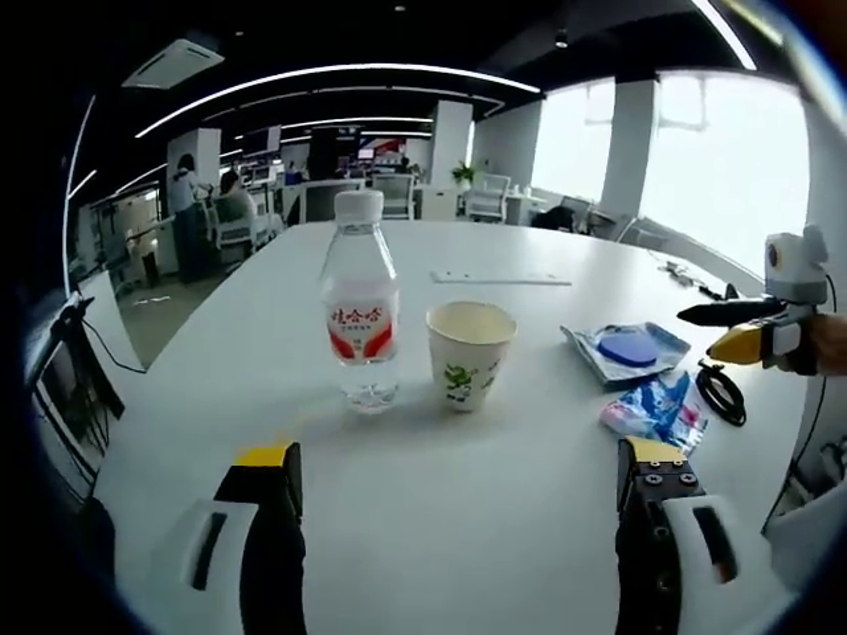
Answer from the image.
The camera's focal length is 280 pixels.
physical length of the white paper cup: 91 mm
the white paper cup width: 57 mm
